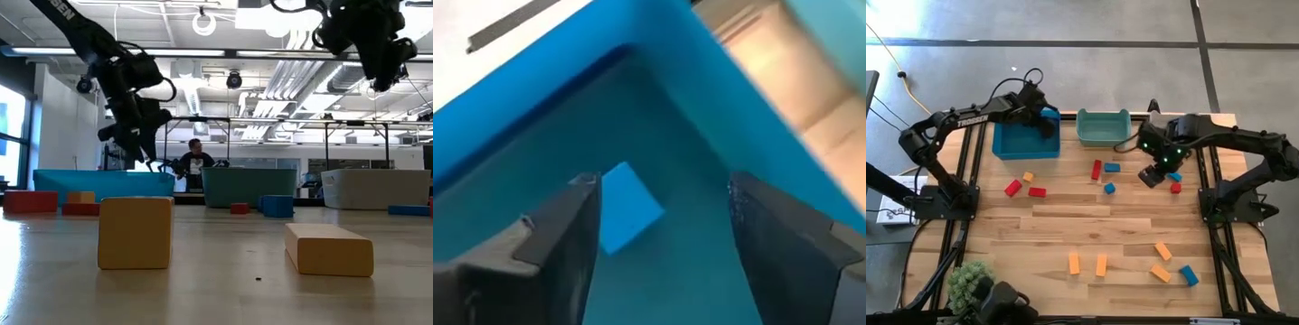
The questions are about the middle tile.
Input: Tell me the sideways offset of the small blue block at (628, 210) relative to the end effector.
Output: Roughly 1.4 centimeters to the left.
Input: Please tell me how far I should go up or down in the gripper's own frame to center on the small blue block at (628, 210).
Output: You need 3.8 centimeters down.
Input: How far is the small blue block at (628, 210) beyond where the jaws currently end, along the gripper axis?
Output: 5.0 centimeters.
